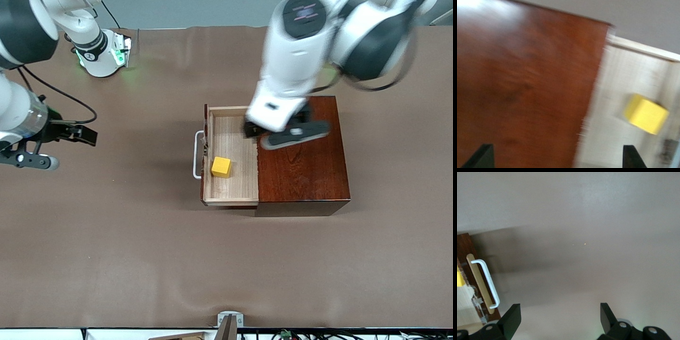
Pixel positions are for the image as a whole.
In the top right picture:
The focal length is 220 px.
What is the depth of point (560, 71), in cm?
31.9
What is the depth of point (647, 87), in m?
0.427
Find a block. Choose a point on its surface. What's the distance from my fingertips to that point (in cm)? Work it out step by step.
Where the fingertips would meet: pixel (558, 156), depth ≈ 16.4 cm
Block: pixel (647, 113), depth ≈ 39.9 cm
Forward = object depth − fingertip depth = 39.9 − 16.4 = 23.5 cm
Right of the fingertips ≈ 14.8 cm
Down from the fingertips ≈ 1.1 cm
Distance = √(forward² + right² + down²) = √(23.5² + 14.8² + 1.1²) = 27.8 cm
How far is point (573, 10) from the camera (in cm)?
51.8
